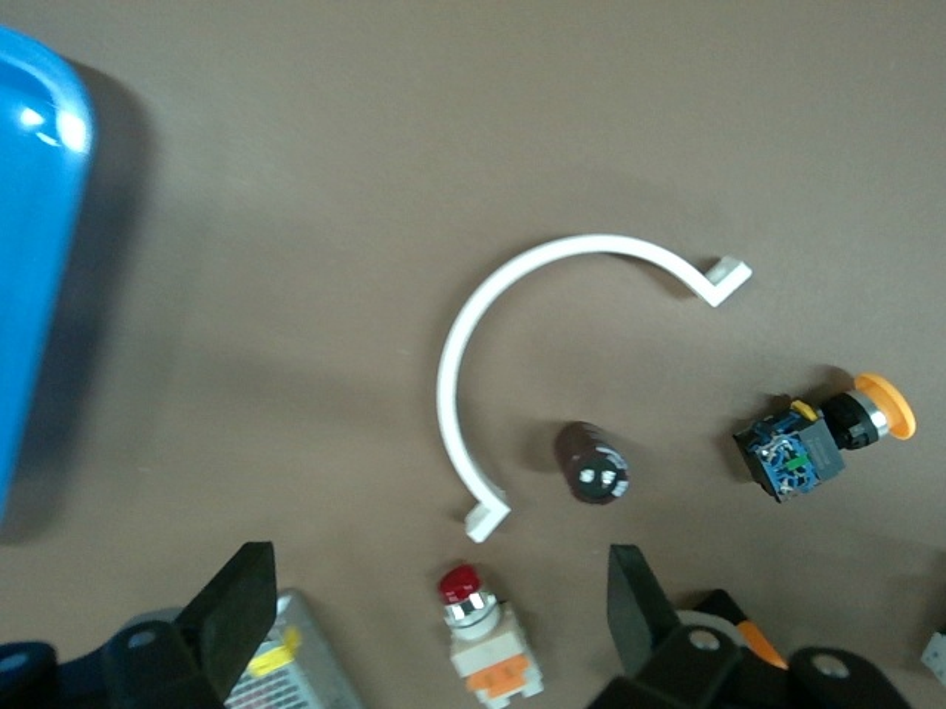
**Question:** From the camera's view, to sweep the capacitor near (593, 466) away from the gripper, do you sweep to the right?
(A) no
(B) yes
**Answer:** (B) yes

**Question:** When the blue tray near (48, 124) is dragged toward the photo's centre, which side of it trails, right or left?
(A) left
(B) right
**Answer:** (A) left

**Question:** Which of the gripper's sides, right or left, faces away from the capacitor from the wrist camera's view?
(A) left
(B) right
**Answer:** (A) left

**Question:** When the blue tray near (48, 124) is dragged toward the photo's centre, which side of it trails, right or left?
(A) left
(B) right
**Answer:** (A) left

